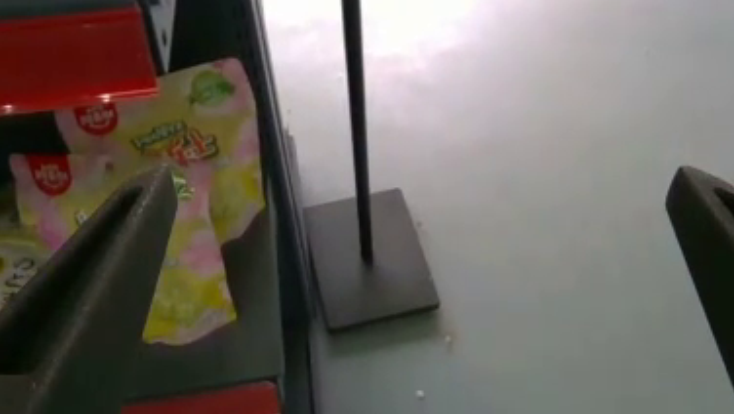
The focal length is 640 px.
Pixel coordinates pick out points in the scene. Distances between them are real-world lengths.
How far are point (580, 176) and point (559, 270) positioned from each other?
22.4 centimetres

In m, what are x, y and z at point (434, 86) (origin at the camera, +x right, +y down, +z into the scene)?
(0.149, -0.266, 1.423)

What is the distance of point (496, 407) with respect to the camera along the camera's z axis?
103.9 cm

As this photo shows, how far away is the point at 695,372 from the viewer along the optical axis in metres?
1.062

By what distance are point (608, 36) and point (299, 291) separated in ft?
3.327

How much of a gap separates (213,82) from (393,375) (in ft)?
2.148

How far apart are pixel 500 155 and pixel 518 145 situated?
4.7cm

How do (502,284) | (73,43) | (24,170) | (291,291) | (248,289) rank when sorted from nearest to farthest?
(73,43), (24,170), (248,289), (291,291), (502,284)

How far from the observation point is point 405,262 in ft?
3.826

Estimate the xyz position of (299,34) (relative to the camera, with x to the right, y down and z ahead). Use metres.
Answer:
(-0.162, -0.415, 1.540)

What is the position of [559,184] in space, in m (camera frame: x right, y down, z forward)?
(0.383, -0.044, 1.274)

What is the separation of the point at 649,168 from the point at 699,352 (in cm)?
38.7

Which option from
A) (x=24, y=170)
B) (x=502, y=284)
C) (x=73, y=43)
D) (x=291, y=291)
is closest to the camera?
(x=73, y=43)

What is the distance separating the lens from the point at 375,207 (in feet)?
4.037

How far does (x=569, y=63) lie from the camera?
145.1 centimetres

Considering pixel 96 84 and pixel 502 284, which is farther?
pixel 502 284

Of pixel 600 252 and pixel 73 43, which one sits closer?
pixel 73 43

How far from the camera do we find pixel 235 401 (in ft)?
1.965

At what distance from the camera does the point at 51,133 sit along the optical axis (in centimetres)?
69.5

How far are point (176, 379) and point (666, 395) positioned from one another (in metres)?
0.818

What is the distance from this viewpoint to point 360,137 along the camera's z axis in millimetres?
961

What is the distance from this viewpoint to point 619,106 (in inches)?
54.30

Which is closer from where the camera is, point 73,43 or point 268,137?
point 73,43
